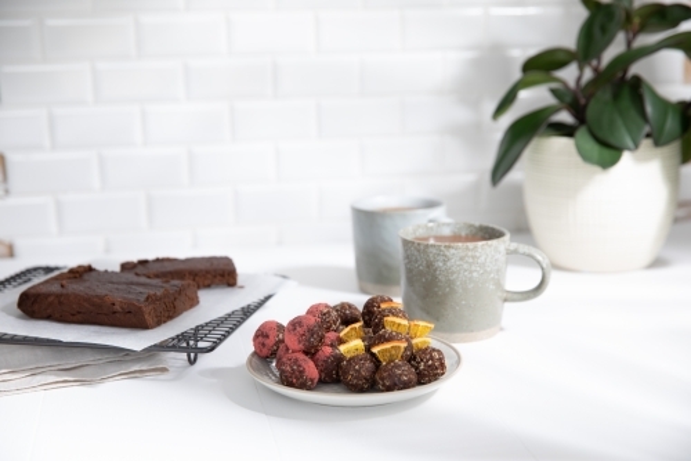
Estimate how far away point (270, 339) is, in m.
0.846
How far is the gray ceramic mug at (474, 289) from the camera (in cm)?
97.4
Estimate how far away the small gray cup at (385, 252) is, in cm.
117.9
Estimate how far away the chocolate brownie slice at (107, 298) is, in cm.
92.9
